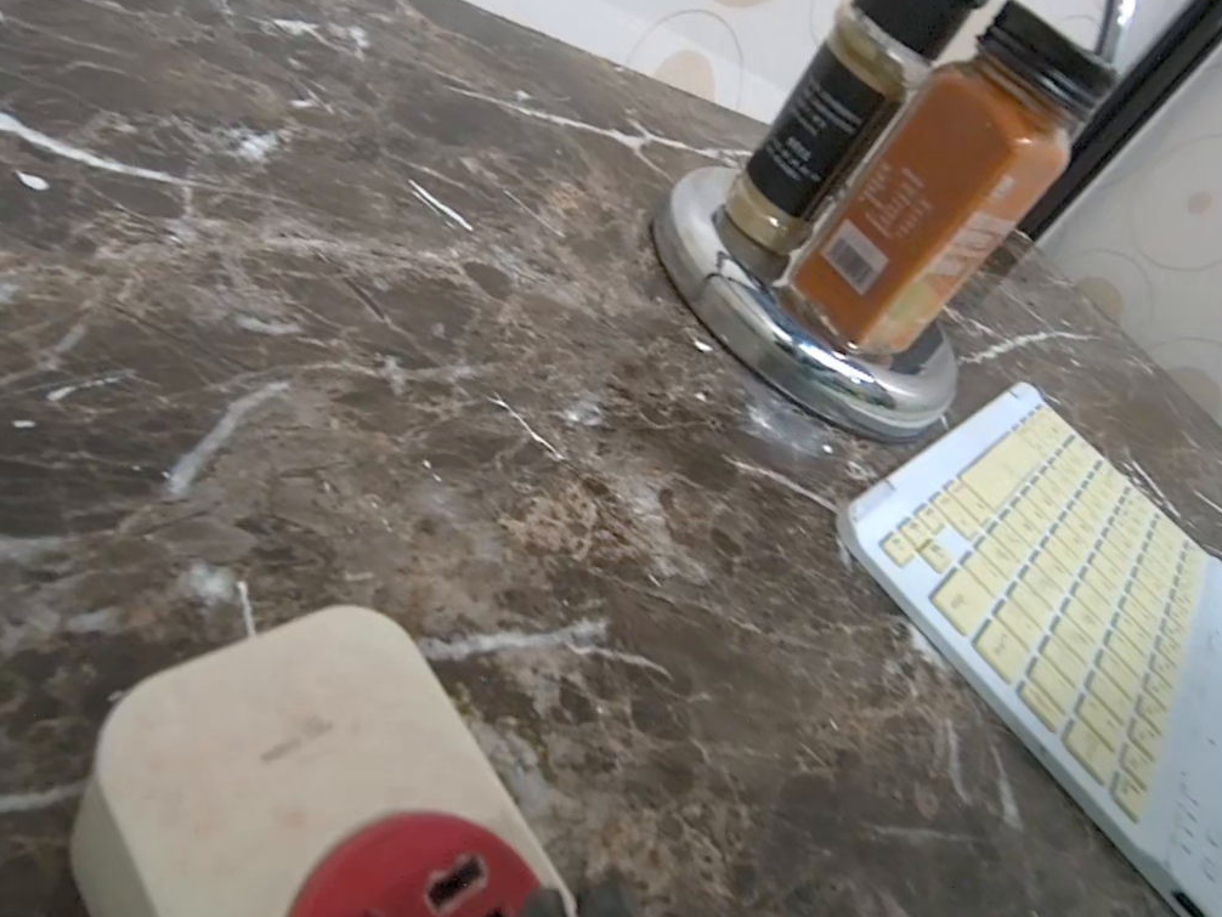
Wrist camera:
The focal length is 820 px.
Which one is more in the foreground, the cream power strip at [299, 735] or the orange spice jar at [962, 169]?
The cream power strip.
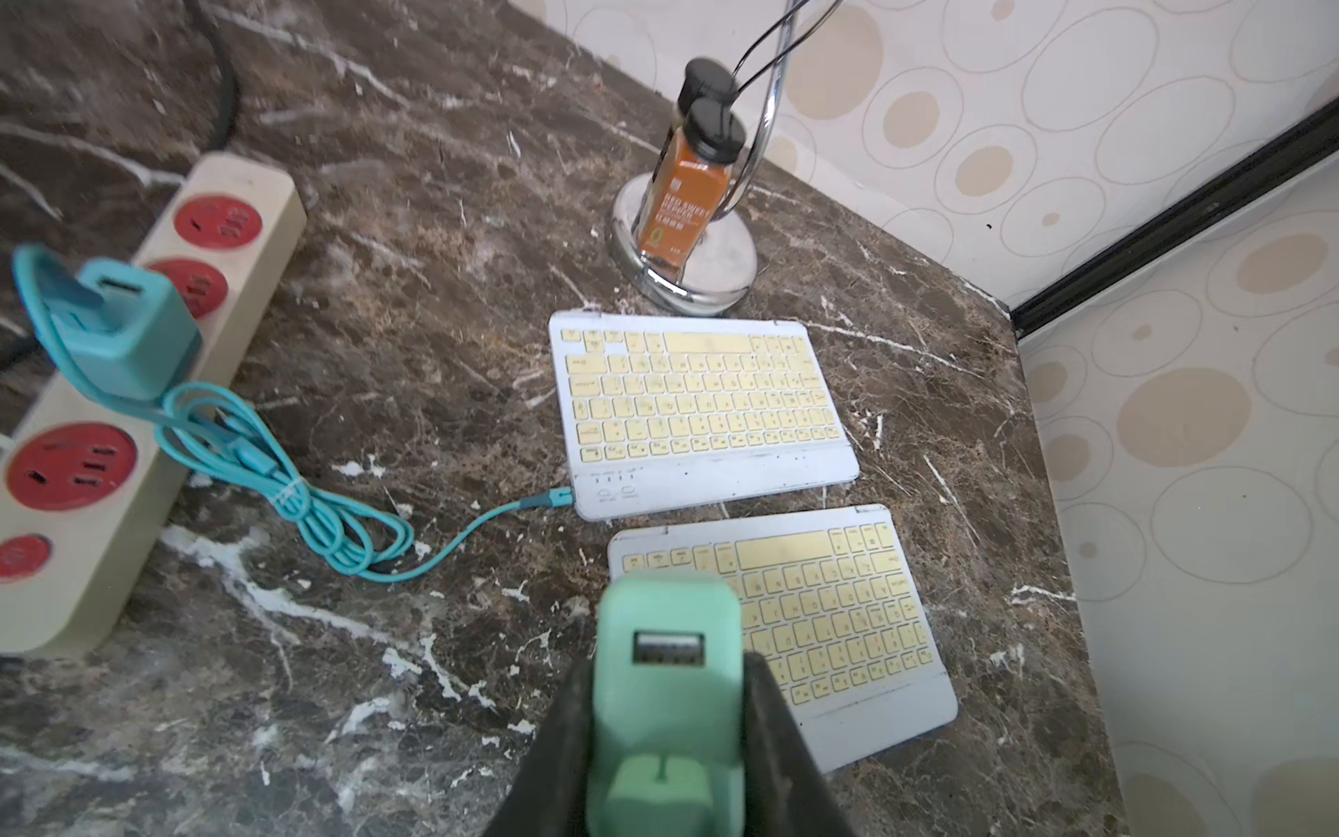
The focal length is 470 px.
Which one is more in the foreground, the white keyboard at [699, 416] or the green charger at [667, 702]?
The green charger.
